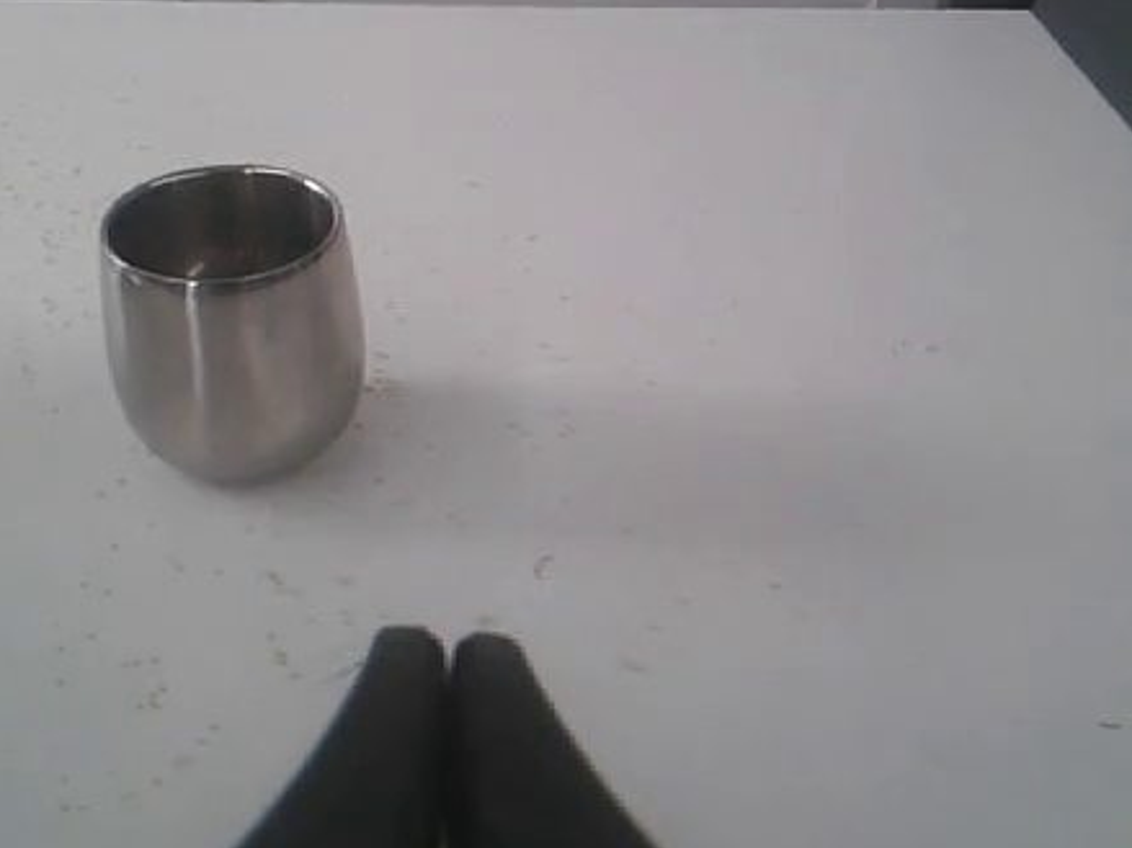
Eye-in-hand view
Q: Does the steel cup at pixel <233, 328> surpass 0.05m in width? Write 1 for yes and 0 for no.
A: 1
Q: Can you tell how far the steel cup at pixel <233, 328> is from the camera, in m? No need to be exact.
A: 0.35m.
